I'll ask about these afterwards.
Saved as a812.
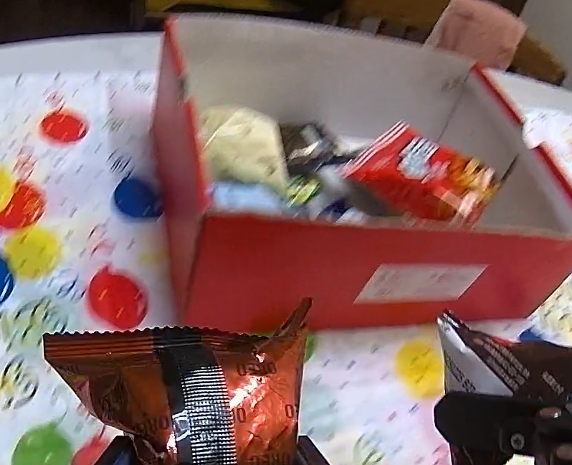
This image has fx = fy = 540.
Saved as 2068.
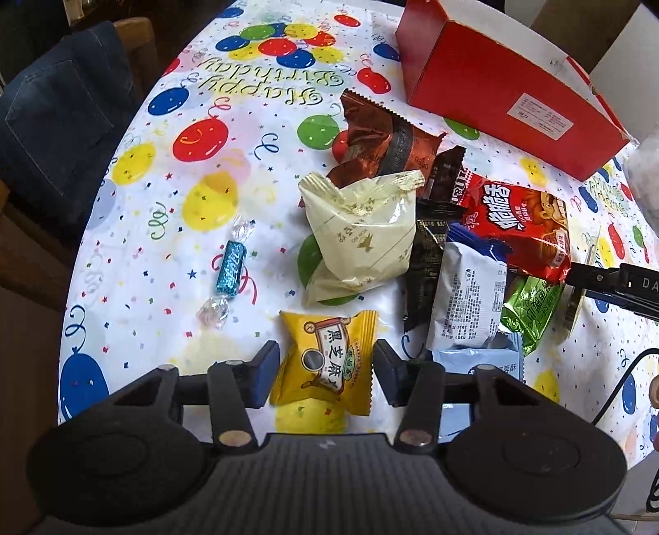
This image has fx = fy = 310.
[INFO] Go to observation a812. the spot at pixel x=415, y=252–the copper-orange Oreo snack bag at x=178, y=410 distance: 0.191 meters
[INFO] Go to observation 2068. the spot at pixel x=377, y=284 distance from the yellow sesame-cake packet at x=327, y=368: 0.051 meters
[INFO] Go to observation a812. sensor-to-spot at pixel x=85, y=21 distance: 1.999 meters
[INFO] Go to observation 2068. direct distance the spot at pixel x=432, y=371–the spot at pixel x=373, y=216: 0.078 meters
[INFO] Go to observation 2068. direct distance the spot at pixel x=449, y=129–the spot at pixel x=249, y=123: 0.193 meters
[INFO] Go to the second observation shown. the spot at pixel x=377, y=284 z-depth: 0.160 meters
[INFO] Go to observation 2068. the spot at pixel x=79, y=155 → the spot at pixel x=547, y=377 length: 0.579 meters
